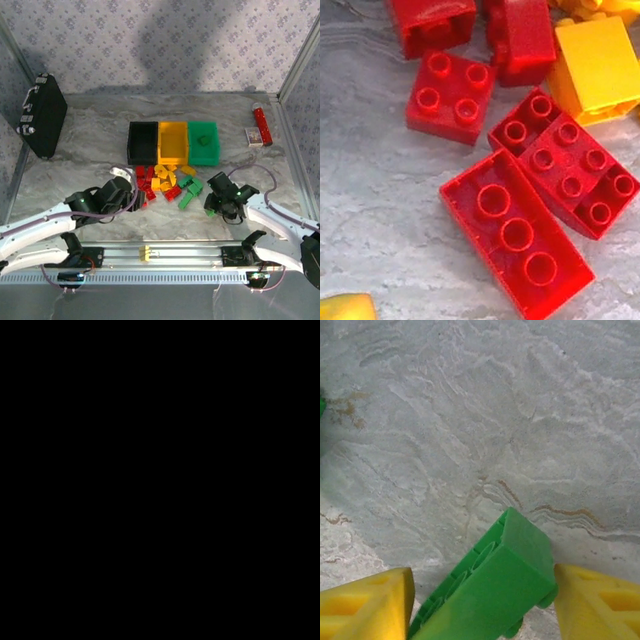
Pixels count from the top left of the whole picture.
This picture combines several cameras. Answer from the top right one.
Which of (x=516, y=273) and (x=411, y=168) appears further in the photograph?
(x=411, y=168)

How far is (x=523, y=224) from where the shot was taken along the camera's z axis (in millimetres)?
189

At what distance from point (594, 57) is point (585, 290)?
0.330 ft

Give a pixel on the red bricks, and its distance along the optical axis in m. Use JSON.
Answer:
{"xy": [516, 234], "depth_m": 0.190}

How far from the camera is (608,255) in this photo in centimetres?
21.1

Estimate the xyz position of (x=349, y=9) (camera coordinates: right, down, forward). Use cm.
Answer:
(-6.0, -7.0, 22.4)

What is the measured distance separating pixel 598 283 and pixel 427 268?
7.4cm

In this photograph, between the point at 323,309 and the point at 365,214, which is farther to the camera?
the point at 365,214

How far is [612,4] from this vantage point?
20.9 centimetres

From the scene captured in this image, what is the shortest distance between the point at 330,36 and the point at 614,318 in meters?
0.18

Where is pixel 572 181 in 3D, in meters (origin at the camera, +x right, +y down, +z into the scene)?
(0.038, 0.009, 0.196)

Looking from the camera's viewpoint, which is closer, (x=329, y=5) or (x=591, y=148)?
(x=591, y=148)

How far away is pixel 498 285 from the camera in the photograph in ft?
0.67

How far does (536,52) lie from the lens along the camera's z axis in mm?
195

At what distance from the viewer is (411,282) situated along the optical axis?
201 millimetres

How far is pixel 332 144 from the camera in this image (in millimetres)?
210

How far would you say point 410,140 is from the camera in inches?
8.42

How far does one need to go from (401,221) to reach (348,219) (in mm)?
21
